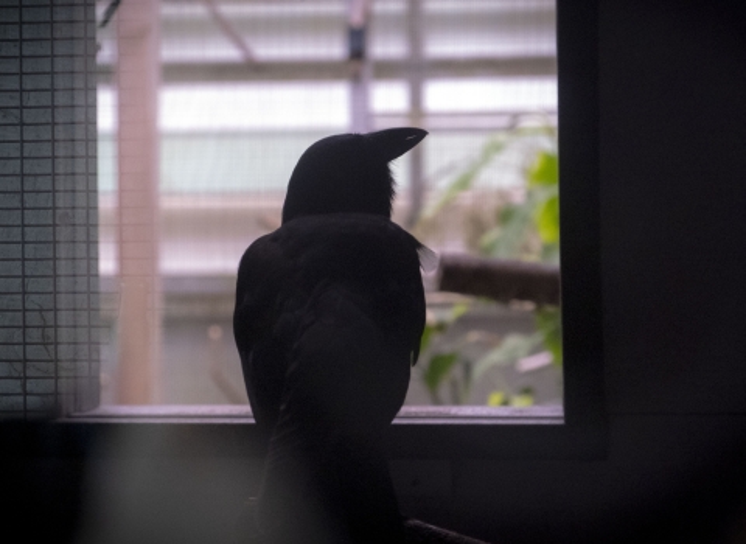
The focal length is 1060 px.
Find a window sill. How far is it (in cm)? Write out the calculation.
Position in the image: (400, 439)
Edges: (55, 425), (605, 439)
Size in pixels = √((605 - 55)² + (439 - 425)²) = 550 px
True size ≈ 62.0 cm
Distance = focal length × true size / size in pixels = 1060 × 62.0 / 550 = 119.5 cm
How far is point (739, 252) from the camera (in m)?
1.182
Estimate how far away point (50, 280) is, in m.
1.211
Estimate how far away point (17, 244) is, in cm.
121.2
